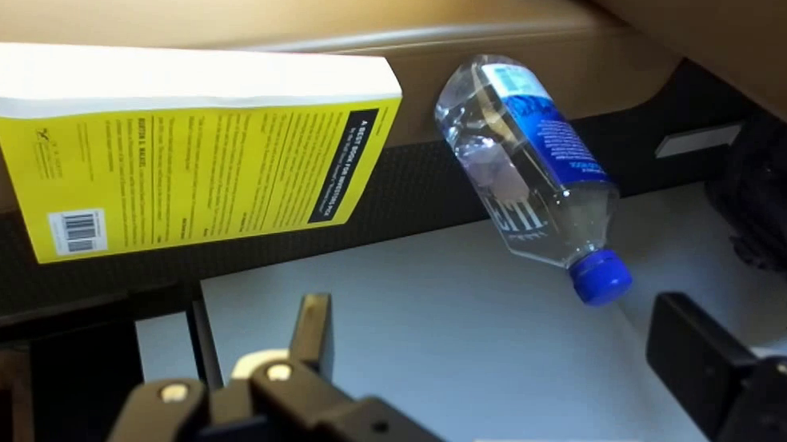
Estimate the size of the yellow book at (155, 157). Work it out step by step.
Actual span ≈ 20.5 cm
Edge pixels: (3, 152), (374, 165)
Apparent span = sqrt((374 - 3)^2 + (165 - 152)^2) = 371 px
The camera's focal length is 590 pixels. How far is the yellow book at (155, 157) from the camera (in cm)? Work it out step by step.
Depth = focal length * actual span / apparent span = 590 * 20.5 / 371 = 32.6 cm
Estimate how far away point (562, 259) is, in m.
0.33
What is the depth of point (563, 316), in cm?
163.6
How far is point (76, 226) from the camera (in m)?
0.35
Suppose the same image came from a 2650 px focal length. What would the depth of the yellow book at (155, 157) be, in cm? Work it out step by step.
Depth = focal length * actual span / apparent span = 2650 * 20.5 / 371 = 146.4 cm
